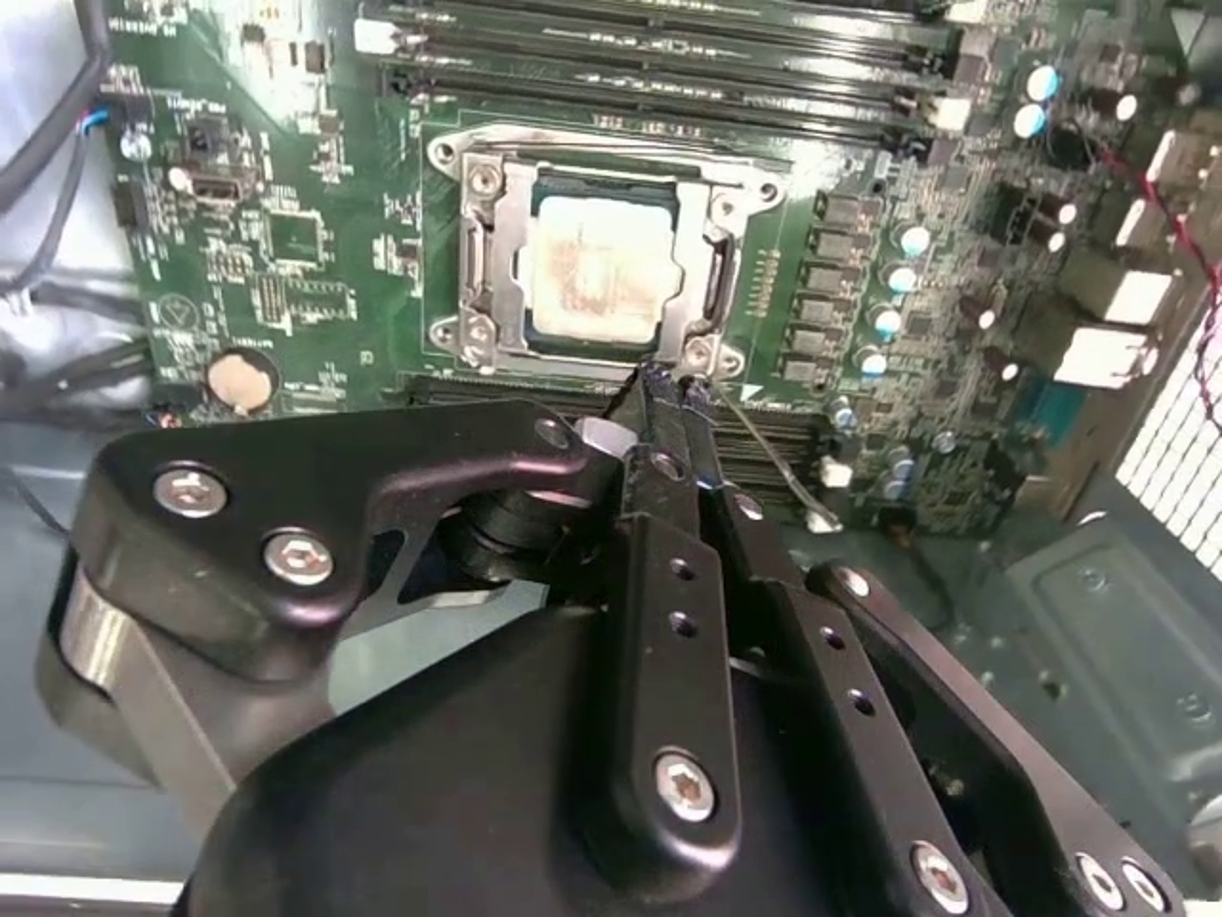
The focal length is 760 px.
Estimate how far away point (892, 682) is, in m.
0.104
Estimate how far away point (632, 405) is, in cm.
15.1
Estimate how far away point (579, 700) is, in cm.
7.5
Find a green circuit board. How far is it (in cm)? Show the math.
Location: (298, 191)
Endpoints: (136, 265), (1060, 265)
Apparent size = 1060 - 136 = 924 px
Physical size ~ 28.6 cm
Distance = focal length * physical size / apparent size = 760 * 28.6 / 924 = 23.5 cm
